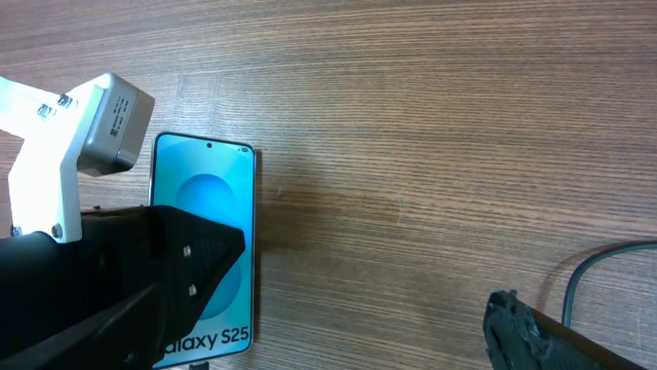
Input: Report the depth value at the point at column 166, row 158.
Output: 0.209 m.
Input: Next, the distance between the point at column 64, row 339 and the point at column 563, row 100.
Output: 0.261 m.
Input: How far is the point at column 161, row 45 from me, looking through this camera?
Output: 0.294 m.
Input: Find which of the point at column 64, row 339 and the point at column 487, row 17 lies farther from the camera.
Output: The point at column 487, row 17.
